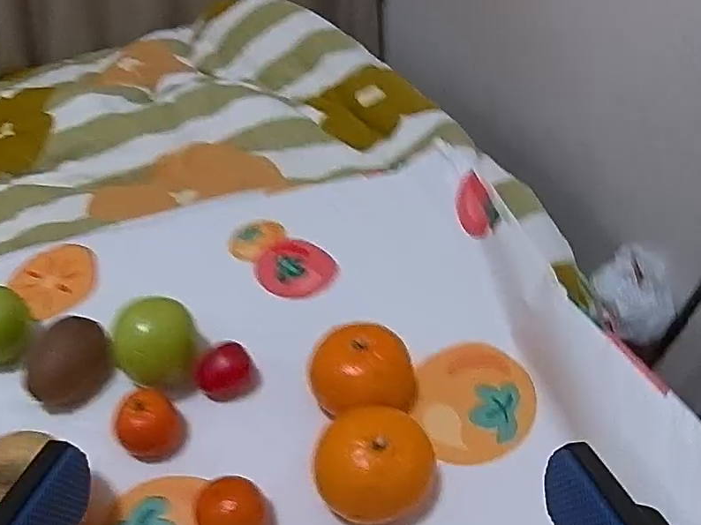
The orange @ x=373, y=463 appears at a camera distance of 24.3cm.
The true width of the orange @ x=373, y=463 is 6.0cm.
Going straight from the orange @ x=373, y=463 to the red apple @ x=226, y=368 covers 11.3cm.
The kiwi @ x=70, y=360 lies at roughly 31.0cm from the camera.
